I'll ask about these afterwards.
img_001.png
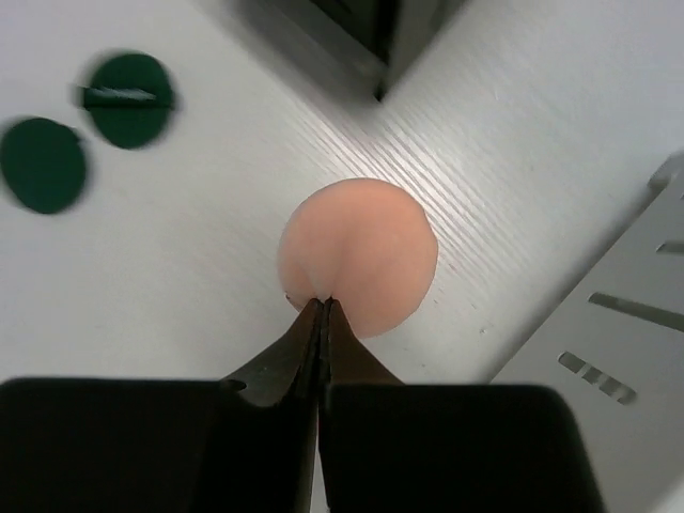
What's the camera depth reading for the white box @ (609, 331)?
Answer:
Maybe 16.0 cm.
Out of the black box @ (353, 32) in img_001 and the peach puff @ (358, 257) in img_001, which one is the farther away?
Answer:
Probably the black box.
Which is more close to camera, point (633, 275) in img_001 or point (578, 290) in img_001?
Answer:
Point (633, 275) in img_001 sits closer.
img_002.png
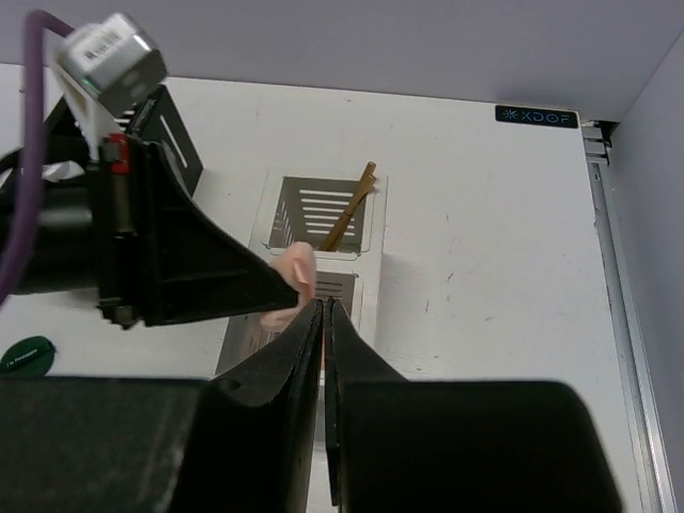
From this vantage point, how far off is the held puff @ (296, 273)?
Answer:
Estimated at 25.4 cm.
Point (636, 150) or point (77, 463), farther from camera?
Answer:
Point (636, 150) is farther.
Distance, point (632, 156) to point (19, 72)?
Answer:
It comes to 92.4 cm.
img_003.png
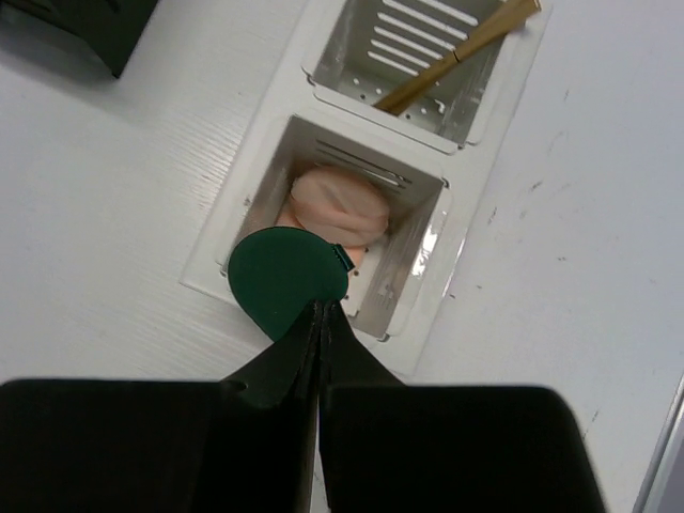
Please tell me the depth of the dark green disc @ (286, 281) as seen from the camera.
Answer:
14.9 cm.
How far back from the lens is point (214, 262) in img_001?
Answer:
It's roughly 23.6 cm from the lens.
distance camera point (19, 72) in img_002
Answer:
It's 67.4 cm away.
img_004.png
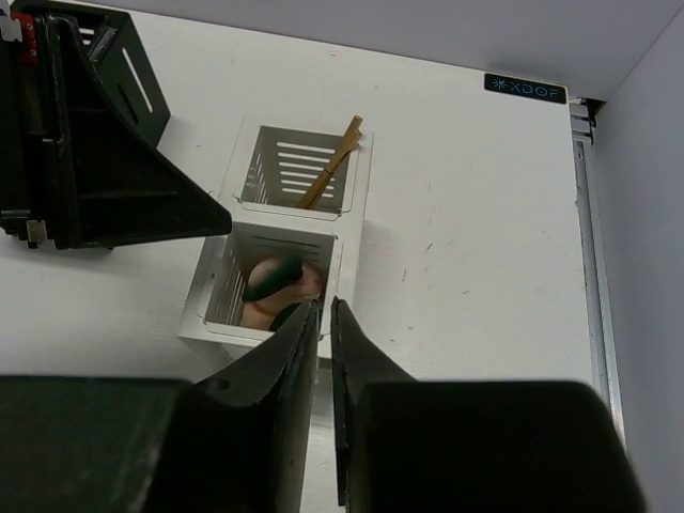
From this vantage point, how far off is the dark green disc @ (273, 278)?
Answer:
Its depth is about 32.2 cm.
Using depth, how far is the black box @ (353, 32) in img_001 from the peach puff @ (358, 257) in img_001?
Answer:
Estimated: 12.8 cm.
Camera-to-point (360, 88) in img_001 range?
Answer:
Point (360, 88) in img_001 sits about 22.6 cm away.
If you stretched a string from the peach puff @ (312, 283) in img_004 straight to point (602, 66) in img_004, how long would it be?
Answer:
Just about 48.7 cm.
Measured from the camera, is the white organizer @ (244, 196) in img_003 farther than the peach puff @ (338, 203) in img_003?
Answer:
No
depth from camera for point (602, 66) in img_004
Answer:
Point (602, 66) in img_004 sits about 53.2 cm away.
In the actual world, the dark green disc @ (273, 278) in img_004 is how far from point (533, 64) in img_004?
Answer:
Straight line: 47.0 cm.
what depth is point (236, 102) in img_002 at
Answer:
Close to 61.6 cm.
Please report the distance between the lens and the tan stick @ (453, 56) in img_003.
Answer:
20.5 cm or so.
